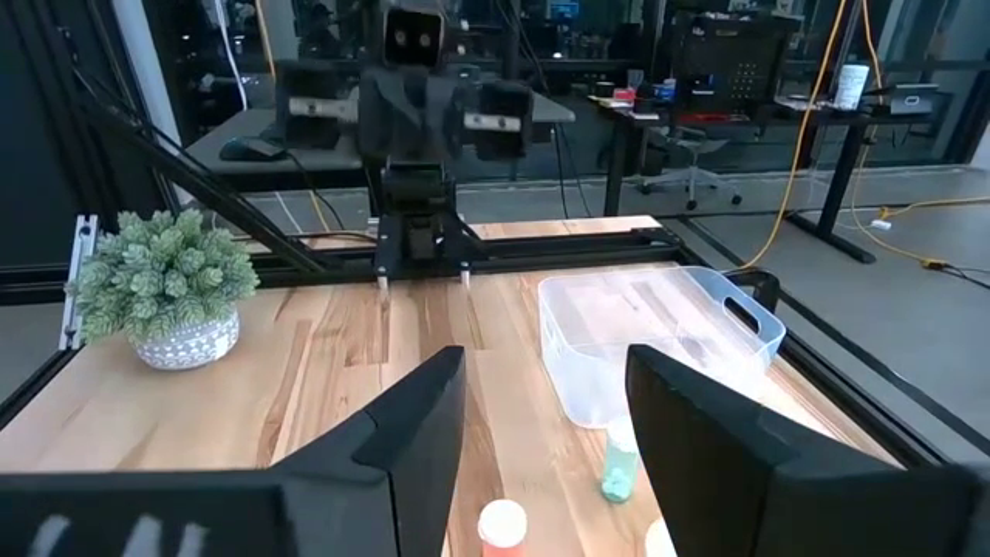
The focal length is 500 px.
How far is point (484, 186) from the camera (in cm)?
359.3
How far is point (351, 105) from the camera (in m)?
0.36
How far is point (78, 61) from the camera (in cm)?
49.6
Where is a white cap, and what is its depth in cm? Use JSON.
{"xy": [503, 512], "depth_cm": 26.7}
